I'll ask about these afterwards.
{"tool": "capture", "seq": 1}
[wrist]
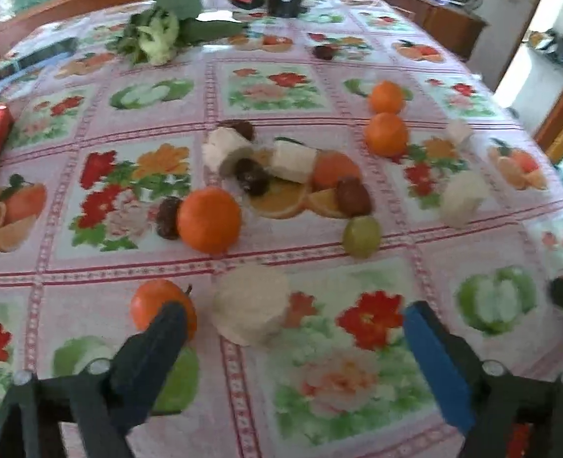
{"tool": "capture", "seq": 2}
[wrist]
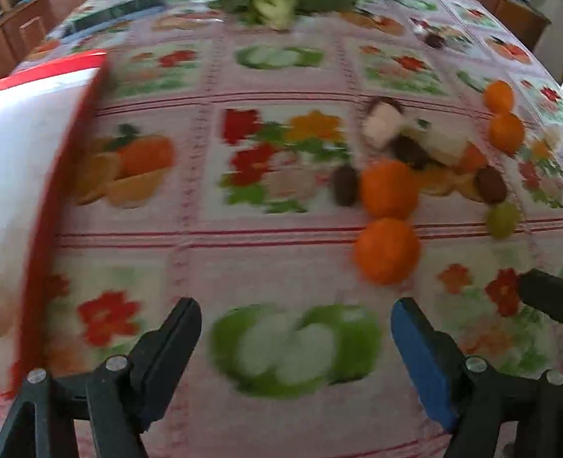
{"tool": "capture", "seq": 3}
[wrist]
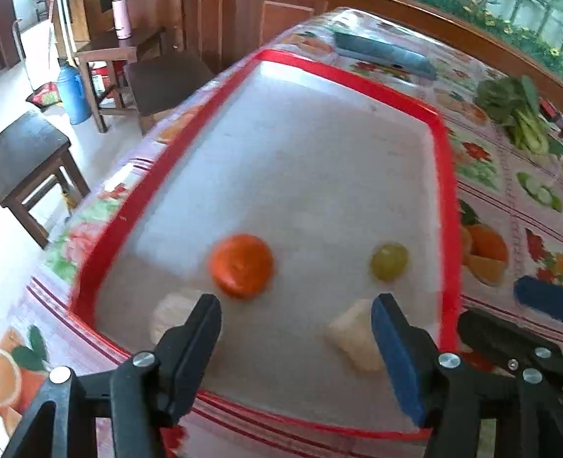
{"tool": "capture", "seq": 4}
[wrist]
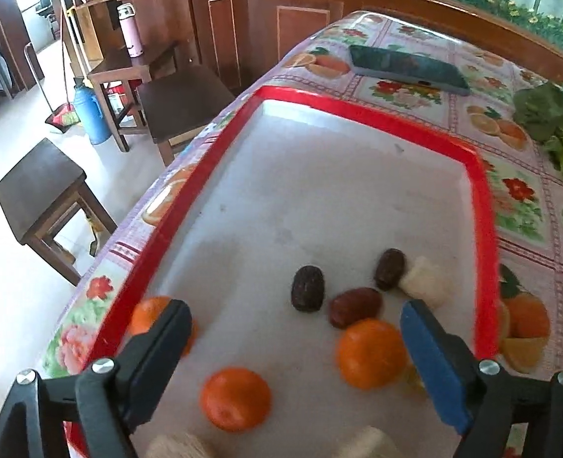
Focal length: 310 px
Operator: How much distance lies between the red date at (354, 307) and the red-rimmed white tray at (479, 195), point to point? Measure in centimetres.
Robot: 13.9
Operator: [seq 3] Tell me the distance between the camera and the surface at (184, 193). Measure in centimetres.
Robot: 20.1
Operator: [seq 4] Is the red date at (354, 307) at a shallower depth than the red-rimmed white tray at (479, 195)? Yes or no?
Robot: yes
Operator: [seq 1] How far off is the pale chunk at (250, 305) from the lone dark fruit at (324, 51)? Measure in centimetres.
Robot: 31.5
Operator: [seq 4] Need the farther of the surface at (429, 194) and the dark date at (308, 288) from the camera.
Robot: surface at (429, 194)
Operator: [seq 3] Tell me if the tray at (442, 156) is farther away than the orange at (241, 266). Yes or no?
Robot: yes
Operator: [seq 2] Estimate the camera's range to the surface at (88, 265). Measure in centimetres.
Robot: 15.4
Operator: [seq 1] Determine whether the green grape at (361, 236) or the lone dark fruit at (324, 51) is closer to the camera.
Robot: green grape
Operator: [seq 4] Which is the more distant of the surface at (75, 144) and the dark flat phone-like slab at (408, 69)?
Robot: surface at (75, 144)
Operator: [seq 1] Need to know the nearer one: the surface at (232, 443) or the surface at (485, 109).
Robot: surface at (232, 443)
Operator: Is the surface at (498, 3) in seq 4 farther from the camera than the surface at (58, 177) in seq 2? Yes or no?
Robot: yes
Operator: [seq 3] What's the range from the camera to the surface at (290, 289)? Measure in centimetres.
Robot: 17.4
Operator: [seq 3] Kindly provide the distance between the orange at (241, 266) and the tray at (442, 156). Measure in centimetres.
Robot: 20.3
